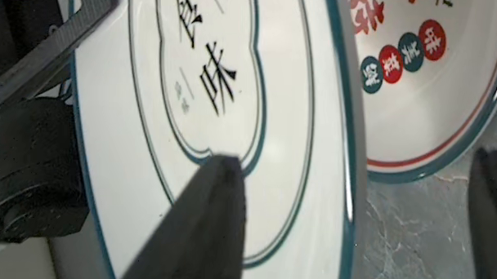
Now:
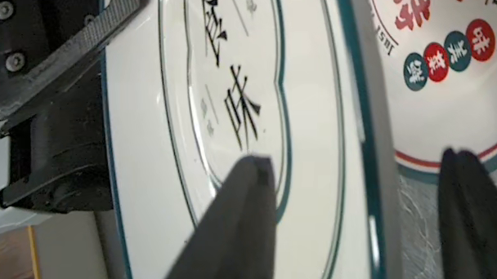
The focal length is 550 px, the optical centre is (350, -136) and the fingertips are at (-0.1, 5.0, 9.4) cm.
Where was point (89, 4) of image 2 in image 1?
[53, 15]
